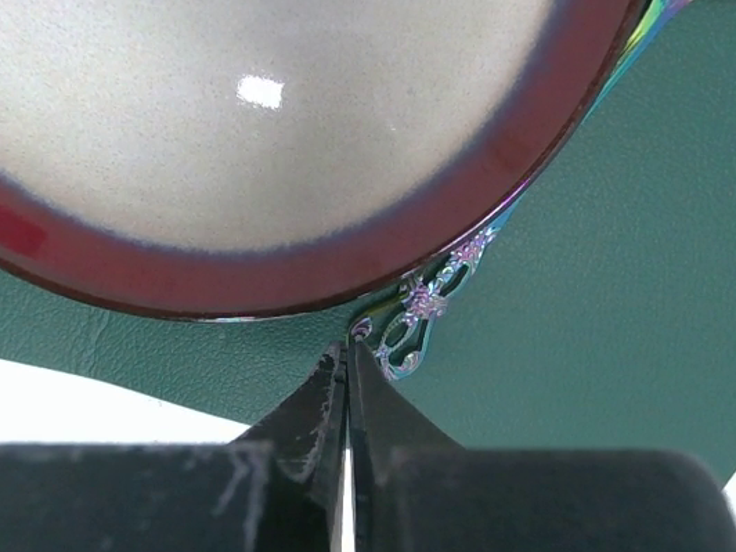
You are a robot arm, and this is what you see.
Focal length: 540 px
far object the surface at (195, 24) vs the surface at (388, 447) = surface at (195, 24)
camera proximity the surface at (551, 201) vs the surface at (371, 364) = surface at (371, 364)
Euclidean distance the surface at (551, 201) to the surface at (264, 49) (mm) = 89
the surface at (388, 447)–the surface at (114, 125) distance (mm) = 108
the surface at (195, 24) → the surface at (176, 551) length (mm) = 129
